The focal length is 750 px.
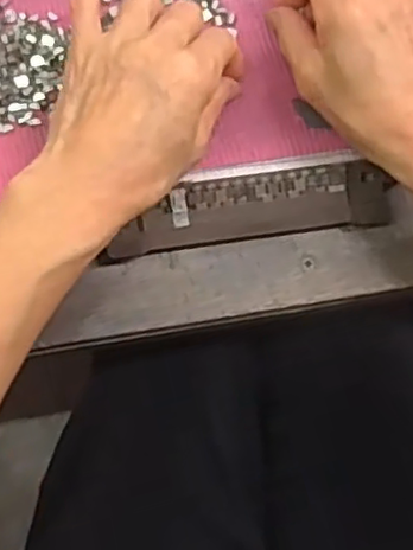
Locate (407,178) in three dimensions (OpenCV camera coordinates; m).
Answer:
(0.095, -0.047, 0.366)

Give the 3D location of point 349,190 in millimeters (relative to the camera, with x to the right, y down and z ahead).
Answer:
(76, -46, 410)

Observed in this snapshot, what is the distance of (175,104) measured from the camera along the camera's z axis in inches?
13.34

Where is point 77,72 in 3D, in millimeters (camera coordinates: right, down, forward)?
(-63, -98, 354)

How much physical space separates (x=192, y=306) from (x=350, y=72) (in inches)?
5.81

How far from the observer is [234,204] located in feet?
1.317

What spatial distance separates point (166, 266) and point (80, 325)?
56 millimetres

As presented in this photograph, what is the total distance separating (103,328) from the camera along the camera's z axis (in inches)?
16.00

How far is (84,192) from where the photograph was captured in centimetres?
33.3

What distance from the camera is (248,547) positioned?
55.0 cm

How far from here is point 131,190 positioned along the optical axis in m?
0.344

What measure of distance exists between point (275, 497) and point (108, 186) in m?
0.311

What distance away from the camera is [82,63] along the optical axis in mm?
354

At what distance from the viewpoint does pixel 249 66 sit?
0.419m

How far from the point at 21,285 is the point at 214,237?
0.117 metres

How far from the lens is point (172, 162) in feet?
1.148
